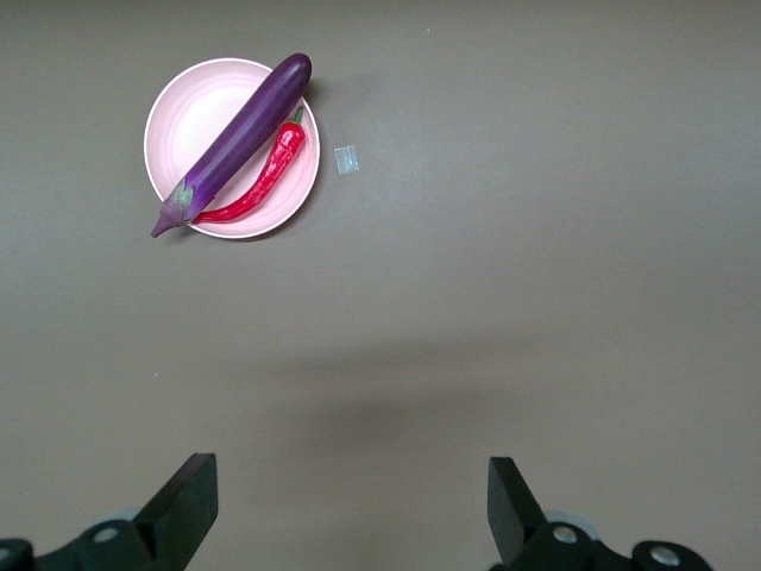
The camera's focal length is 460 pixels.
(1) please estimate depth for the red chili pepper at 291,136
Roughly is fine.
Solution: 51 centimetres, roughly.
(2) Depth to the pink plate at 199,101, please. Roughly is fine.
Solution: The depth is 53 centimetres.
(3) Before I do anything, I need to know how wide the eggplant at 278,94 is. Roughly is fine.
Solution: I'd estimate 4 centimetres.
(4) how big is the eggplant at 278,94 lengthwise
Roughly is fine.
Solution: around 24 centimetres
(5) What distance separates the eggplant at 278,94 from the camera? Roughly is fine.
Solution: Around 48 centimetres.
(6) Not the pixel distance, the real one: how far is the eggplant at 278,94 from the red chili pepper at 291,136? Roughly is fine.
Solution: Estimated: 5 centimetres.
